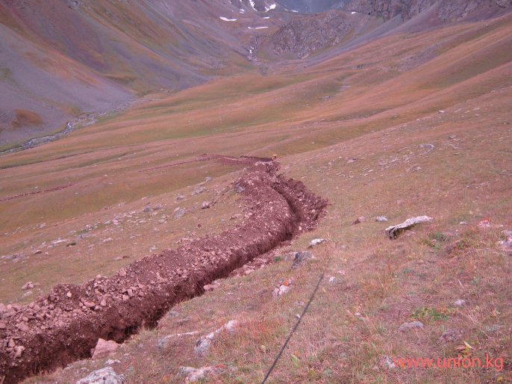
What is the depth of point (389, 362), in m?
6.68
